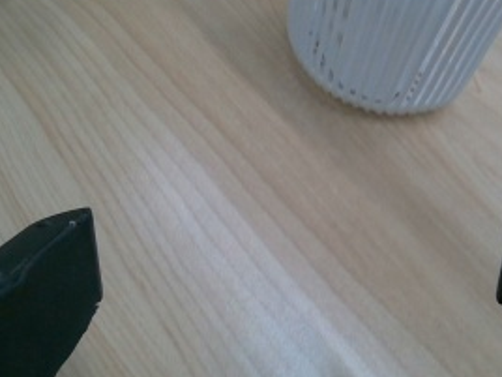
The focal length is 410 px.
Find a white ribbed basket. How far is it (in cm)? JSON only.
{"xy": [407, 44], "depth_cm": 18.9}
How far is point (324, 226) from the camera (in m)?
0.19
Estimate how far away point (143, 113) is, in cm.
22.2
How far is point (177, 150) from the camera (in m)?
0.21
